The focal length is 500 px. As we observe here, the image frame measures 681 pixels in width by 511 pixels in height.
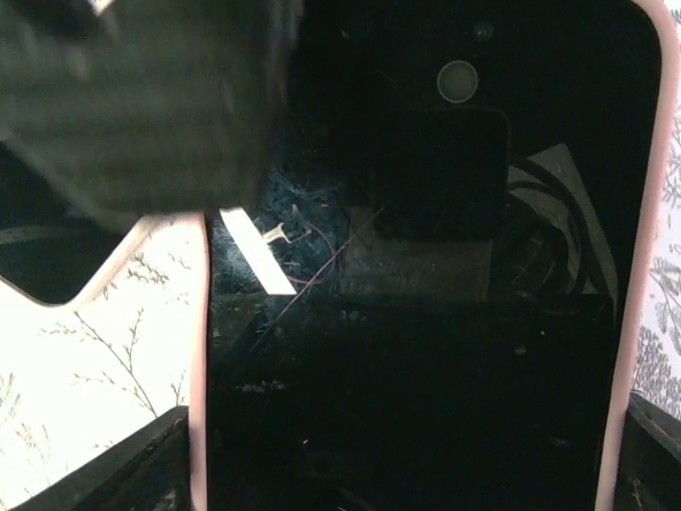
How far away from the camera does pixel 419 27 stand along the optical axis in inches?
2.96

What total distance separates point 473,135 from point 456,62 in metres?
0.012

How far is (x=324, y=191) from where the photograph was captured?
0.265 ft

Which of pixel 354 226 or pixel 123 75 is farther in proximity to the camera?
pixel 354 226

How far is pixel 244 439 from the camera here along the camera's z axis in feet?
0.286

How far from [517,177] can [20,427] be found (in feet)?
0.750

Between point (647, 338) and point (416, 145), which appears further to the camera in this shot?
point (647, 338)

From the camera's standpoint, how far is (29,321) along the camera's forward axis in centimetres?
22.1

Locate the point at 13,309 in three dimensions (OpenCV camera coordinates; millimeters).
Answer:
(-136, 22, 221)

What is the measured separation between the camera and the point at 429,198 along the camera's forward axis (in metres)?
0.079

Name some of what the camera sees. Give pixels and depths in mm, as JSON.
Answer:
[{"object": "phone case", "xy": [652, 203], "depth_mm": 74}]

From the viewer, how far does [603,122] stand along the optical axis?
0.074 metres

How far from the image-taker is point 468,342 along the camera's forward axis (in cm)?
8.1

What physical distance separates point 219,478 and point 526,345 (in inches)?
2.28

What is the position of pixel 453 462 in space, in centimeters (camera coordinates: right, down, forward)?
(2.0, 3.6, 8.4)

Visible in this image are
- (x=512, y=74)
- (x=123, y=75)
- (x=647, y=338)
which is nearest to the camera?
(x=123, y=75)

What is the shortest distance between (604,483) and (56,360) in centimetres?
21.6

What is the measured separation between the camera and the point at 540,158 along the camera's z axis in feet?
0.249
